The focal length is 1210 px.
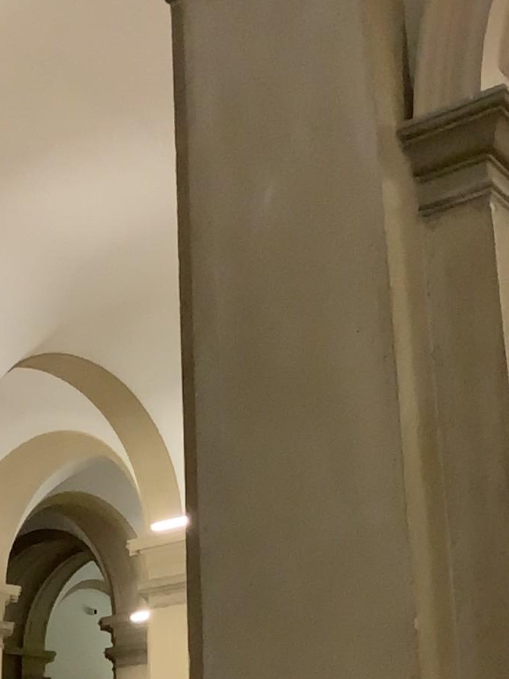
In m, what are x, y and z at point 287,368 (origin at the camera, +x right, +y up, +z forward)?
(0.07, -0.07, 2.70)

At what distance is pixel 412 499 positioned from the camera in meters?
2.43

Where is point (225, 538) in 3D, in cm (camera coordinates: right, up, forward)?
(-7, -45, 267)

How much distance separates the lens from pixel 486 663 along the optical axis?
2.41m

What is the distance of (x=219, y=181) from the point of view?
9.81ft

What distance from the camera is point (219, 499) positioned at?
2.71 meters

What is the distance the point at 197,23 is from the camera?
321 centimetres

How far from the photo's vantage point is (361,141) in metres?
2.79

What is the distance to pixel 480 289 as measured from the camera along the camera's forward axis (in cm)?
266

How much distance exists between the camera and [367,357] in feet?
8.48

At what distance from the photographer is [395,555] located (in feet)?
7.89

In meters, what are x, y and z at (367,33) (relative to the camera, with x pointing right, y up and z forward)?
(0.27, 0.72, 2.91)
